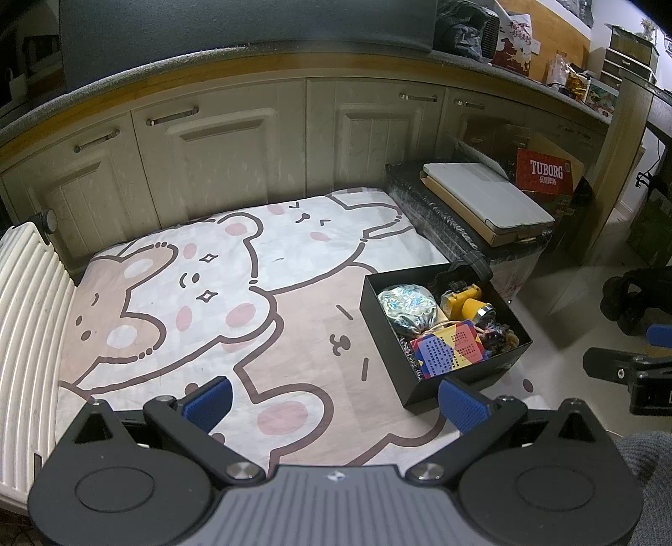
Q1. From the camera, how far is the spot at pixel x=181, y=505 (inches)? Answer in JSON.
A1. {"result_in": 2.0}

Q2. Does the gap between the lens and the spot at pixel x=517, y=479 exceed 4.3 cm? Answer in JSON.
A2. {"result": true}

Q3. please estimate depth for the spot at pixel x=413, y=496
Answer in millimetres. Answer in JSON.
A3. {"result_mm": 61}

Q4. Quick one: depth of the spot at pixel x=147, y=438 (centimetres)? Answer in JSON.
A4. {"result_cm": 9.3}

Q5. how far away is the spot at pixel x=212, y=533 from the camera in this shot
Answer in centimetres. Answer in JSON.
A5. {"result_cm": 4.7}

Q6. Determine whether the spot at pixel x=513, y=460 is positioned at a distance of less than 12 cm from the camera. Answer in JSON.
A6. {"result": true}

